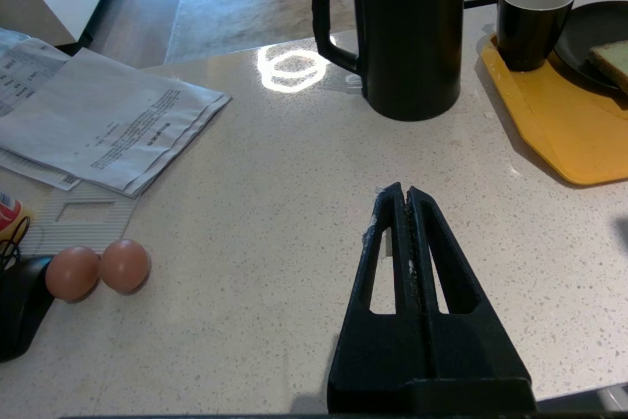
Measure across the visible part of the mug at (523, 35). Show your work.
Real size ~ 7.9 cm
Opposite edges: (497, 35), (559, 35)
Size in pixels = 559 - 497 = 62 px
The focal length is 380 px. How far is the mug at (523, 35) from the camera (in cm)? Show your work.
Distance from the camera = focal length * real size / size in pixels = 380 * 7.9 / 62 = 48.4 cm
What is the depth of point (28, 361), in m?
0.40
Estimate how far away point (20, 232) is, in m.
0.50
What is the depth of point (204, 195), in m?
0.49
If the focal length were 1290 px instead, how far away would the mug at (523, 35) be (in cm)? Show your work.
Distance from the camera = focal length * real size / size in pixels = 1290 * 7.9 / 62 = 164.4 cm
